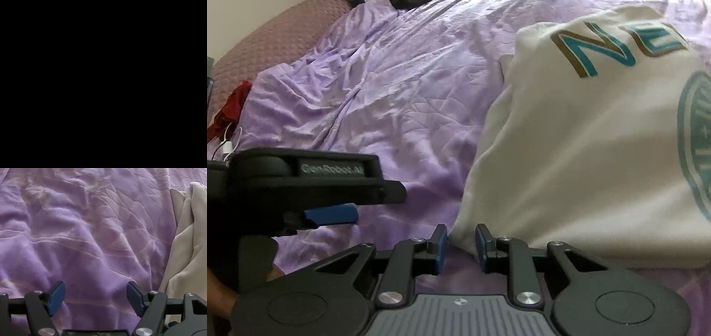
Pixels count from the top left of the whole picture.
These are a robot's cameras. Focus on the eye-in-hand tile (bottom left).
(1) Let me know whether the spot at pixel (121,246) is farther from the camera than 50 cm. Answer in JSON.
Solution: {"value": false}
